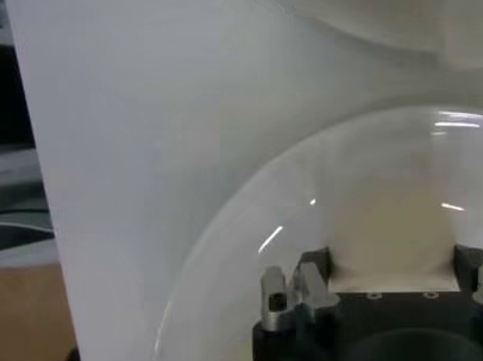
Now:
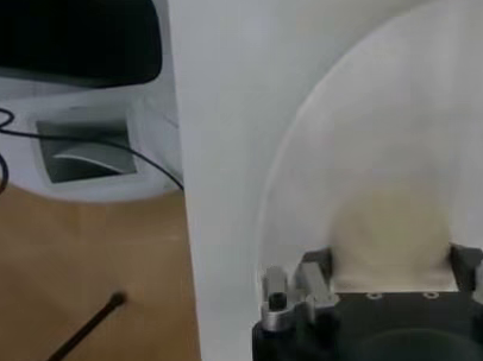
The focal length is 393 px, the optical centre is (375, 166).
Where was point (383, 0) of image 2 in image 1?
[269, 120]
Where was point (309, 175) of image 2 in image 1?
[205, 318]
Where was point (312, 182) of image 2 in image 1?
[208, 325]
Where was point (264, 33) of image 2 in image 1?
[147, 167]
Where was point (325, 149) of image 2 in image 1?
[218, 290]
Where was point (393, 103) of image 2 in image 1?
[285, 234]
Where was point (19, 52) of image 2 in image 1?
out of view
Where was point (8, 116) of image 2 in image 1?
out of view
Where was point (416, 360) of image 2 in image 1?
on the gripper
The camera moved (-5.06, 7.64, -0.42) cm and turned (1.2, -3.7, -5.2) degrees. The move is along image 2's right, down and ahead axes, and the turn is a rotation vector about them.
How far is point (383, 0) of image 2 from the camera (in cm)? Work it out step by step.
In image 1: (269, 120)
Lens distortion: small
Corrected for the turn = (269, 120) rotated by (-1.2, 3.7, 5.2) degrees = (300, 121)
Shift in y = 121 − 0 = 121 px
Pixels from centre = 121 − 166 = -45 px
Depth = (focal length × move down − pixels from centre × move ahead) / shift = (393 × 7.64 − (-45) × (-0.42)) / 121 = (3002.52 − 18.9) / 121 = 2983.62 / 121 = 24.7 cm
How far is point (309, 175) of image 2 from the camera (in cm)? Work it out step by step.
In image 1: (205, 318)
Lens distortion: small
Corrected for the turn = (205, 318) rotated by (-1.2, 3.7, 5.2) degrees = (220, 309)
Shift in y = 309 − 175 = 134 px
Pixels from centre = 309 − 166 = 143 px
Depth = (focal length × move down − pixels from centre × move ahead) / shift = (393 × 7.64 − 143 × (-0.42)) / 134 = (3002.52 − (-60.06)) / 134 = 3062.58 / 134 = 22.9 cm
